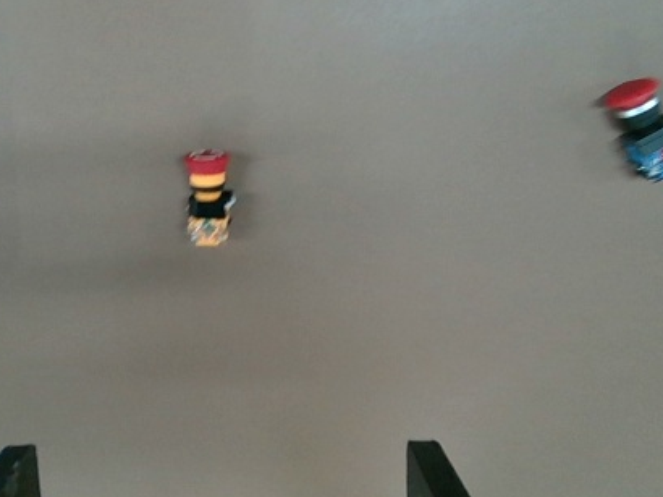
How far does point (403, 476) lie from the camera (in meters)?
0.639

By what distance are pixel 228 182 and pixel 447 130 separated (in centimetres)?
19.2

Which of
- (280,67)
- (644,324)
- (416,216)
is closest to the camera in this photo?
(280,67)

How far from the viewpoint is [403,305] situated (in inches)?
23.00

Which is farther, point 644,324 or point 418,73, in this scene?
point 644,324

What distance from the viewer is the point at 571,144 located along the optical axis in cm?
54.6

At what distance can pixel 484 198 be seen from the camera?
1.828 ft

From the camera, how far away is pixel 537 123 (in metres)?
0.540

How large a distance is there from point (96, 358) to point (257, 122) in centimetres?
27.6

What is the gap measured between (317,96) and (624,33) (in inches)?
9.87

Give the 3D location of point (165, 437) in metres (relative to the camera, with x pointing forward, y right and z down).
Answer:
(0.617, -0.166, 0.189)

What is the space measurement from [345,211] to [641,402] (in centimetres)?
33.5

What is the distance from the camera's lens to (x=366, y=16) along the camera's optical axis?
19.97 inches

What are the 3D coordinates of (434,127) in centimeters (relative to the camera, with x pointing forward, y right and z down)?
(53.7, 8.6, -10.3)

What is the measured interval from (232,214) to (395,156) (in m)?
0.151

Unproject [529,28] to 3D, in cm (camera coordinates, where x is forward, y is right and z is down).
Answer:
(51.6, 15.9, -17.8)

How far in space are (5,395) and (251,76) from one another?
1.302ft

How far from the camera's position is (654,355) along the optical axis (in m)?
0.608

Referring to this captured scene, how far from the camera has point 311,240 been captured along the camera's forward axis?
562 mm

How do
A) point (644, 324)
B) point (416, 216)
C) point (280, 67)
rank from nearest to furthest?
point (280, 67) → point (416, 216) → point (644, 324)

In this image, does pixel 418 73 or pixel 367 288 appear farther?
pixel 367 288

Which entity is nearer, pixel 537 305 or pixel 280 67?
pixel 280 67

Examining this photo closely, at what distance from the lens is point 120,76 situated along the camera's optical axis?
51.1cm
